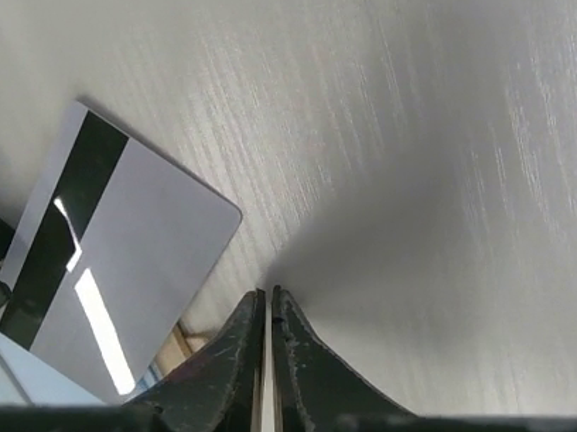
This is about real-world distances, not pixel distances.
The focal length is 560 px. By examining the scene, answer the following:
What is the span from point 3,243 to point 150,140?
0.240ft

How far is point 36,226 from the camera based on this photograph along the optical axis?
0.171 metres

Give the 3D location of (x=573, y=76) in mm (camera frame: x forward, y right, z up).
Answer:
(101, 52, 25)

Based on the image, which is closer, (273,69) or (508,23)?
(508,23)

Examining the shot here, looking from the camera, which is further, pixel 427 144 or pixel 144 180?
pixel 144 180

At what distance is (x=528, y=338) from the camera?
0.128 metres

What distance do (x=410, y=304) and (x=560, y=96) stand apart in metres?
0.058

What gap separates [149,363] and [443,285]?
101 mm

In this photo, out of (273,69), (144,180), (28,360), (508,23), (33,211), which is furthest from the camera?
(28,360)

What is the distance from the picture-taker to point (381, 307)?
0.139 metres

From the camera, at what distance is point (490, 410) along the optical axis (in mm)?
141

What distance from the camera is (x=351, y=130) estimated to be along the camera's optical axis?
0.398 ft

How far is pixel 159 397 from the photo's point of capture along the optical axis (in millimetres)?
78

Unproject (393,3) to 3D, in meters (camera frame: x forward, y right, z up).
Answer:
(0.107, 0.020, 0.041)

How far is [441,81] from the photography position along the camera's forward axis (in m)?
0.110

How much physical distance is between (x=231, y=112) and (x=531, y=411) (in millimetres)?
104

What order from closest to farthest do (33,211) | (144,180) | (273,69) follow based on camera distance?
(273,69), (144,180), (33,211)

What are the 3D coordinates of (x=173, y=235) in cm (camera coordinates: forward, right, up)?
(15.2, -3.2, -0.5)

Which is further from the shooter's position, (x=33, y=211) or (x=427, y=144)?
(x=33, y=211)

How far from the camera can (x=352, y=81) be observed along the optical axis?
0.381 feet

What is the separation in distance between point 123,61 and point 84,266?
0.069 m

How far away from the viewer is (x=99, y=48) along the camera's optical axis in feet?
0.441

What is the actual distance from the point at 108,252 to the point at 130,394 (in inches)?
2.30
